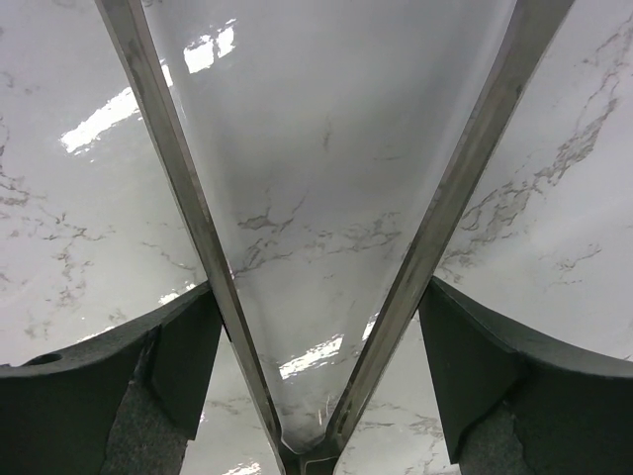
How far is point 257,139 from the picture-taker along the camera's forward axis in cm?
13.0

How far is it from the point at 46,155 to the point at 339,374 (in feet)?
0.465

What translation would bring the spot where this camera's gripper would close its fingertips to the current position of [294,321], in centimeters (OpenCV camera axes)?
(-1.0, 1.6, 1.3)

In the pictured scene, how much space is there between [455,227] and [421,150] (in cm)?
3.4

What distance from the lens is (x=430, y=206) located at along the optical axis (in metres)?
0.146

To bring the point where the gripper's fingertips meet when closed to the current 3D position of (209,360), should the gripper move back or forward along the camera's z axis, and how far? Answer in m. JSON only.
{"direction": "back", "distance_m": 0.018}

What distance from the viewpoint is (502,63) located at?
0.417 feet

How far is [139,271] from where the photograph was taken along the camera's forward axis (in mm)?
146

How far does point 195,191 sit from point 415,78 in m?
0.084

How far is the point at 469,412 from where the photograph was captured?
98 mm

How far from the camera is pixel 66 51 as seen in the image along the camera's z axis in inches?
4.51

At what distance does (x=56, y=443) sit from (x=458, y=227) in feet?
0.446

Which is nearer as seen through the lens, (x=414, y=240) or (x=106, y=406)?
(x=106, y=406)

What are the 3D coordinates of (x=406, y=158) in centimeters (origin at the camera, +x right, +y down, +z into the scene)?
(3.0, -2.8, 13.8)

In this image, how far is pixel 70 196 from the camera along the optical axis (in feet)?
0.434

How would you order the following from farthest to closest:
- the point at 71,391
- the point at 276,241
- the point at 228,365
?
the point at 228,365, the point at 276,241, the point at 71,391

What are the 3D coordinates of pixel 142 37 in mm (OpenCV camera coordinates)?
(-54, -60, 115)

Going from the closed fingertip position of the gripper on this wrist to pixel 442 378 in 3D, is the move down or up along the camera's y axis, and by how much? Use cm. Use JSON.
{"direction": "down", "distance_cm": 2.4}

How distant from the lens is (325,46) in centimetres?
12.0

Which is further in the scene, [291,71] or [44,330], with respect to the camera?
[44,330]

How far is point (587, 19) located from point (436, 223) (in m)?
0.081

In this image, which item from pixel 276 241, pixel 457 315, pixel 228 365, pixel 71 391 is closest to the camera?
pixel 71 391

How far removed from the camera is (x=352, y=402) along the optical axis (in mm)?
182

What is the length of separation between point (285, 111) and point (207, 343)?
0.266 ft

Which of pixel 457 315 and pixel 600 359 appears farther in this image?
pixel 457 315

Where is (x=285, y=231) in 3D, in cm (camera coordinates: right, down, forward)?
(-1.4, -0.3, 14.5)

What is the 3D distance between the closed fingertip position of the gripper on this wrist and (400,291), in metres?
0.036
